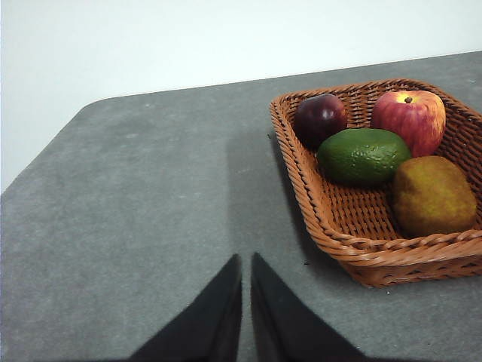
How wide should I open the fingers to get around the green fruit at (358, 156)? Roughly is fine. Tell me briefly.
It's about 55 mm across.
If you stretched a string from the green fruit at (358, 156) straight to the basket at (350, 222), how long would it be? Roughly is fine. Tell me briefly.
Looks like 60 mm.
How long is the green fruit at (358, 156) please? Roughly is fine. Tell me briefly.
Roughly 84 mm.
